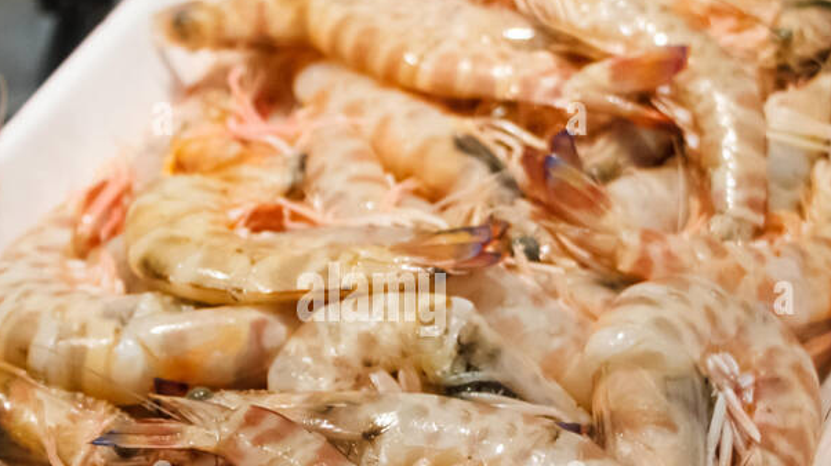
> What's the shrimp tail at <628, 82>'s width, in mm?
15 millimeters.
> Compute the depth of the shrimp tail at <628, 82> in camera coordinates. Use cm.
42.5 centimeters.
